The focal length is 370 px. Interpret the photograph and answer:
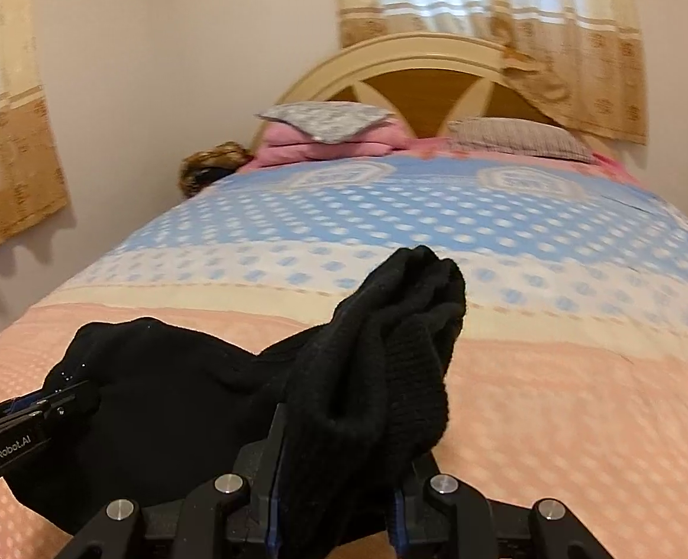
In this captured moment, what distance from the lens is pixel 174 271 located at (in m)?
0.602

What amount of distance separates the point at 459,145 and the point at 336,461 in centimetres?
148.0

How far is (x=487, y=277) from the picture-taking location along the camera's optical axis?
46.6 cm

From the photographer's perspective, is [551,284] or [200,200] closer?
[551,284]

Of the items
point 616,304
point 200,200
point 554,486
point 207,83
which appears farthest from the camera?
point 207,83

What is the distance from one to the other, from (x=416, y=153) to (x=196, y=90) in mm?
1411

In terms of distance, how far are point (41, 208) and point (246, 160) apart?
102.5 cm

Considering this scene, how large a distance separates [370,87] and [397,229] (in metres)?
1.251

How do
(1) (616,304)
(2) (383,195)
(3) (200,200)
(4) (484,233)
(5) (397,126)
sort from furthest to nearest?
1. (5) (397,126)
2. (3) (200,200)
3. (2) (383,195)
4. (4) (484,233)
5. (1) (616,304)

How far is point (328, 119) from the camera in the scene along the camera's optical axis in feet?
4.202

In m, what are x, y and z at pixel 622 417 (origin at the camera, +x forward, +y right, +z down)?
(0.228, 0.240, 0.109)

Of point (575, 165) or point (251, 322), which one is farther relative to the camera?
point (575, 165)

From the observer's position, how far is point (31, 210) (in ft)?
3.501

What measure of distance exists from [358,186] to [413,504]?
0.920 metres

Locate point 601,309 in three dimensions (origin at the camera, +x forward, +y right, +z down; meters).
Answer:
(0.376, 0.325, 0.027)

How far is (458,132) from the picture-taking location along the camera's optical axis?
1.414m

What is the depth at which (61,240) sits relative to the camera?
1.275 m

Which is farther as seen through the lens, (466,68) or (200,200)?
(466,68)

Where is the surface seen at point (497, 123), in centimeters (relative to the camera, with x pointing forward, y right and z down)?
(132.9, 63.2, -65.7)

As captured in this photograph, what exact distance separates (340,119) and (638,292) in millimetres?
1148

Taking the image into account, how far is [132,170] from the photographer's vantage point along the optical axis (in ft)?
5.362

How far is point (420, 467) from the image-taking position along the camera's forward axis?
82 mm

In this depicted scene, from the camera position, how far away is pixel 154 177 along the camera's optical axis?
1779mm
